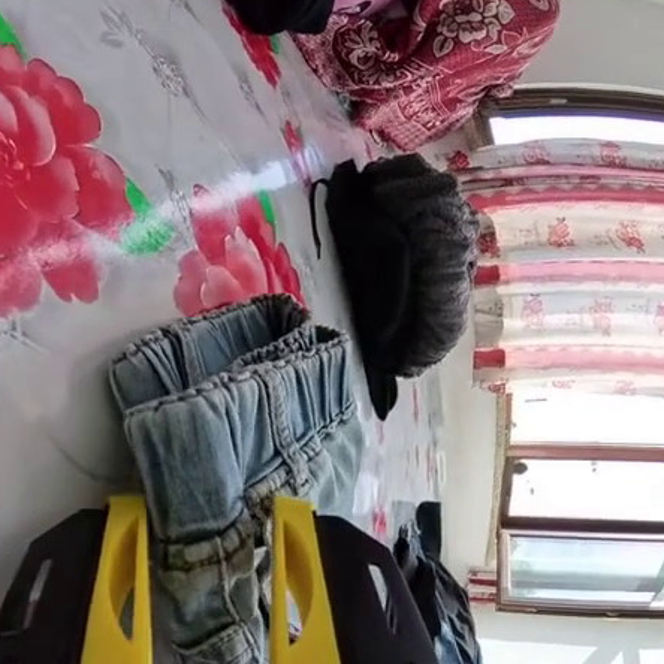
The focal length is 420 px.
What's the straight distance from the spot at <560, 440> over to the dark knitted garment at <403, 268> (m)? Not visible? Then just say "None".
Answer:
2.257
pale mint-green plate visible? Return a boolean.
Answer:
false
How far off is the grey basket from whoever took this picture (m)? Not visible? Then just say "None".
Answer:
None
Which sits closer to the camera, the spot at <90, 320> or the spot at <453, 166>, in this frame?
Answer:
spot at <90, 320>
